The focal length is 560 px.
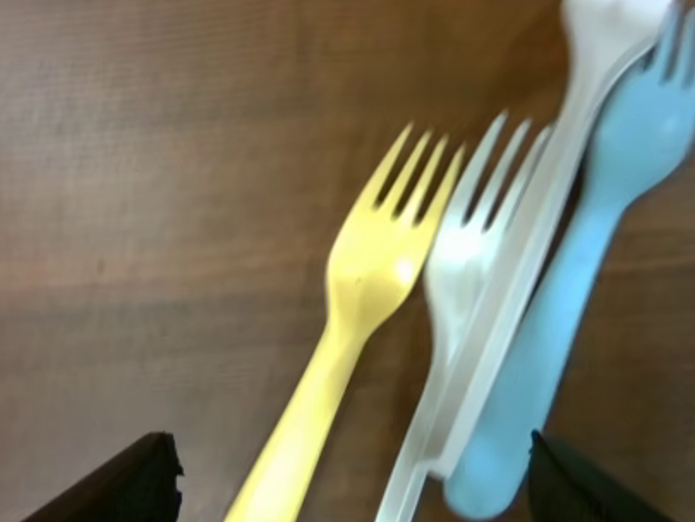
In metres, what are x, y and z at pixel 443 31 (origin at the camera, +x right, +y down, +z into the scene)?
(0.027, -0.063, 0.154)

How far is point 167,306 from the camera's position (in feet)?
0.550

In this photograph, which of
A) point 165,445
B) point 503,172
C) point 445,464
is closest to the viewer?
point 165,445

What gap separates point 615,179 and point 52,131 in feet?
0.524

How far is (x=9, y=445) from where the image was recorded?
0.176 m

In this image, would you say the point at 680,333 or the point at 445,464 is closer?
the point at 445,464

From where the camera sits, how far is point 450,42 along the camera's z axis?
0.505 feet

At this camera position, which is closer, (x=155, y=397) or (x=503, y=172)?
(x=503, y=172)

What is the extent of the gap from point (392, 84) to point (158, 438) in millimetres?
111

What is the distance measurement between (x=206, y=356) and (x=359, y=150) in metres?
0.077

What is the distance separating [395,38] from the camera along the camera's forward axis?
0.507 feet

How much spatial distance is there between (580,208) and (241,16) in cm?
10.9

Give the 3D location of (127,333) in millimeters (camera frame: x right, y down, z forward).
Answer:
(-66, 22, 169)

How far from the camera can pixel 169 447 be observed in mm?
92

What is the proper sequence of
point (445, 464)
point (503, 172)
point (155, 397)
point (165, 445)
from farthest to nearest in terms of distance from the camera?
point (155, 397)
point (503, 172)
point (445, 464)
point (165, 445)

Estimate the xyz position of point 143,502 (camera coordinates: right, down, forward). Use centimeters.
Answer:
(-3.0, 3.5, 8.1)

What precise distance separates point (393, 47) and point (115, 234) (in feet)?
0.318

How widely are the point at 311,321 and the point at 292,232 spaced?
0.027 m

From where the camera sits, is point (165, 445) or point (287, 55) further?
point (287, 55)

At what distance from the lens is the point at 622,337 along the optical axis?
0.164 meters

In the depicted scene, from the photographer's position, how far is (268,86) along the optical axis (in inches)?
6.20

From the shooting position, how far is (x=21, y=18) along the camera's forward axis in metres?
0.157

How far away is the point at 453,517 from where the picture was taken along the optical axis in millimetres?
175
